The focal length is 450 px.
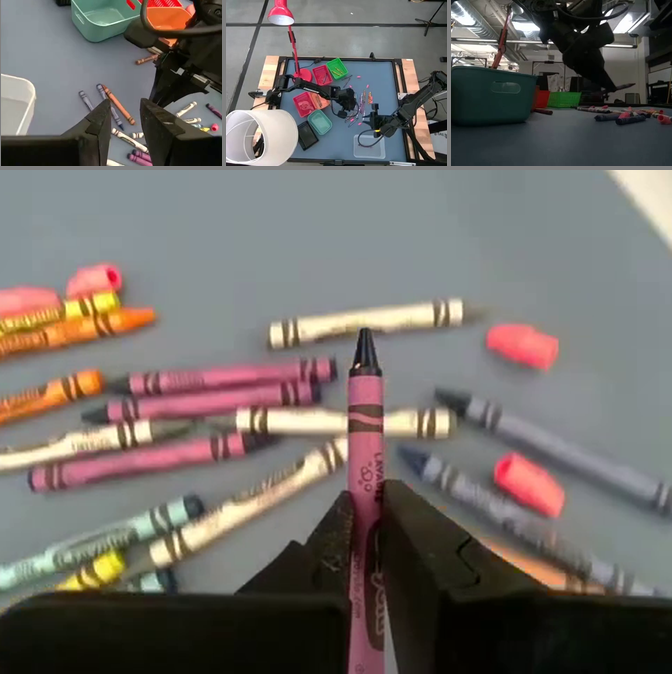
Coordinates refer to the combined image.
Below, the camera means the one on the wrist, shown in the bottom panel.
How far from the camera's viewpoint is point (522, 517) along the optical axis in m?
0.153

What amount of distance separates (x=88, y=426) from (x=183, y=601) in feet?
0.520

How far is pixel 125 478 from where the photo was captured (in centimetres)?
16.0

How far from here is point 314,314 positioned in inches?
7.45

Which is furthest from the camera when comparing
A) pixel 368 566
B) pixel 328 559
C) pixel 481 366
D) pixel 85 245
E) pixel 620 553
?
pixel 85 245

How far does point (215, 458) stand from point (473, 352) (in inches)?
4.24

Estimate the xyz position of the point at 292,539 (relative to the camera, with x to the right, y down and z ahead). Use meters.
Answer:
(-0.015, 0.040, 0.155)

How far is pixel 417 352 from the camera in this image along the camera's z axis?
18.3cm

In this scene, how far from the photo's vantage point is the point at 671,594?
0.151 m

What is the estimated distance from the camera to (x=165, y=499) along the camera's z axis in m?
0.158

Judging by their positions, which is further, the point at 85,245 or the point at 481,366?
the point at 85,245

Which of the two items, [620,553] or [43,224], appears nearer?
[620,553]

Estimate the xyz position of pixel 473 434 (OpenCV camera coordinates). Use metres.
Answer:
(0.050, 0.004, 0.170)

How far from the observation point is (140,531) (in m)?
0.151

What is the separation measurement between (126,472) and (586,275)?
7.92 inches

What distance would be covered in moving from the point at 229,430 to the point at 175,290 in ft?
0.237

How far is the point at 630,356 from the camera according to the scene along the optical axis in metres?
0.184
